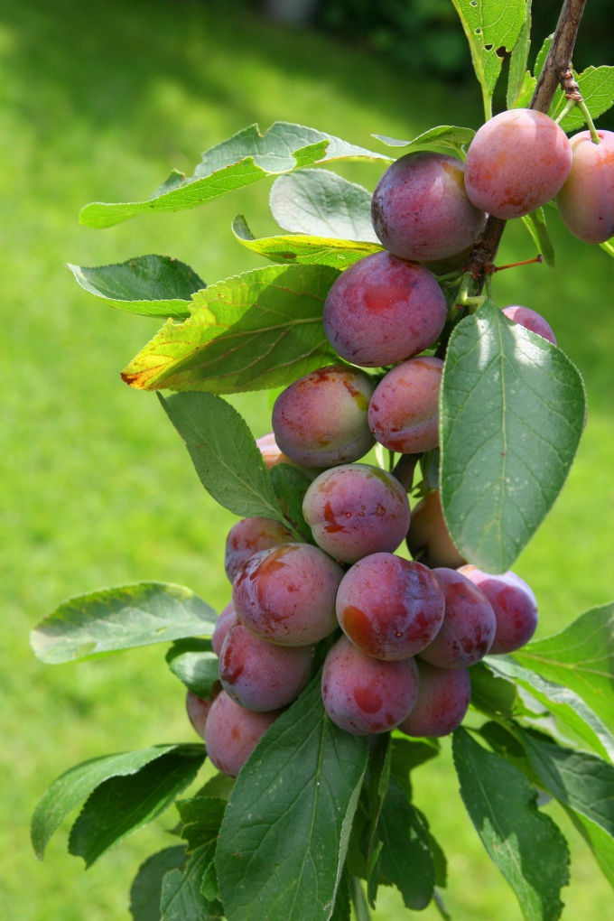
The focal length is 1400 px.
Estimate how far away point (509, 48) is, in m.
0.478
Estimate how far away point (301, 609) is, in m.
0.465
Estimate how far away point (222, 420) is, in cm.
48.0
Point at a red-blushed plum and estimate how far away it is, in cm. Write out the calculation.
Location: (384, 311)
Endpoints: (325, 331), (441, 291)
Size in the image = √((441 − 325)² + (331 − 291)²) = 123 px
Physical size ≈ 4.0 cm
Depth = focal length × physical size ÷ size in the image = 1400 × 4.0 ÷ 123 = 45.5 cm
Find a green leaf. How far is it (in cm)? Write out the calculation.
Location: (234, 169)
Endpoints: (79, 218), (388, 157)
Size in the image = √((388 − 79)² + (218 − 157)²) = 315 px
Physical size ≈ 11.0 cm
Depth = focal length × physical size ÷ size in the image = 1400 × 11.0 ÷ 315 = 48.9 cm
